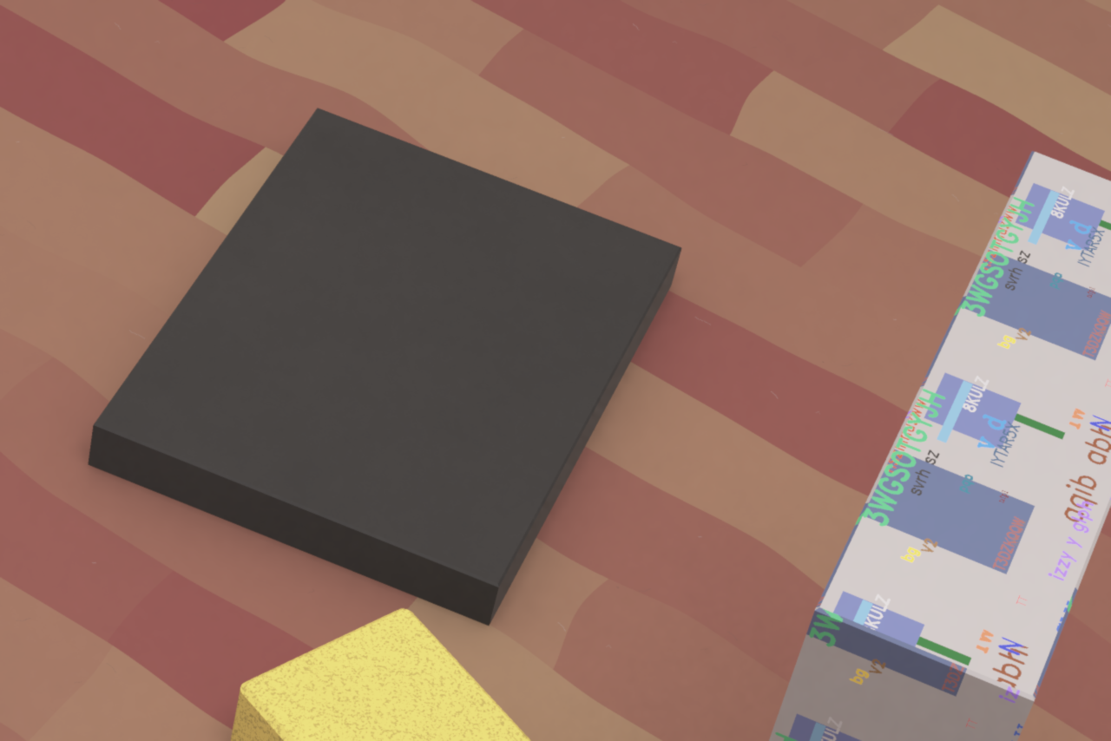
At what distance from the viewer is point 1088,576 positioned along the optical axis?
4.135 feet

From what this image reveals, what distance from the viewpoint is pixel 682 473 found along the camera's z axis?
1.260 m

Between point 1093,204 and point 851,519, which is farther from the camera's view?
point 851,519

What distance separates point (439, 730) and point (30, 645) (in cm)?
14.3

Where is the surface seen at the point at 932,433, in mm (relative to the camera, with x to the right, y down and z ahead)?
(93, 16, 865)

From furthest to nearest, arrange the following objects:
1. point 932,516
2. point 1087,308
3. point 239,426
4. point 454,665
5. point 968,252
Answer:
point 968,252 > point 239,426 > point 454,665 > point 1087,308 > point 932,516

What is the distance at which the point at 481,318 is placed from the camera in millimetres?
1268

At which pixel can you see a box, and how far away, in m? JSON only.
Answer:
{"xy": [390, 364], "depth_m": 1.242}

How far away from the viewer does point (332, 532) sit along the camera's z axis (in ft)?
3.891

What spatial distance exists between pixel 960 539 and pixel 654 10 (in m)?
0.647

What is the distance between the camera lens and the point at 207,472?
1.189m

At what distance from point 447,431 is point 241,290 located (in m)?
0.096

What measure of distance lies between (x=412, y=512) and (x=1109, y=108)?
423 mm

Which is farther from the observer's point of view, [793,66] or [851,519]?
[793,66]

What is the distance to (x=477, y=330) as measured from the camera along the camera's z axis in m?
1.263

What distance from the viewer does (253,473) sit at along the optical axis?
3.906ft

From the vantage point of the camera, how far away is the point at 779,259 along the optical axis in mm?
1355

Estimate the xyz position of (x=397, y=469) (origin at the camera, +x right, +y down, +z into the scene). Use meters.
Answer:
(-0.055, 0.034, 1.204)
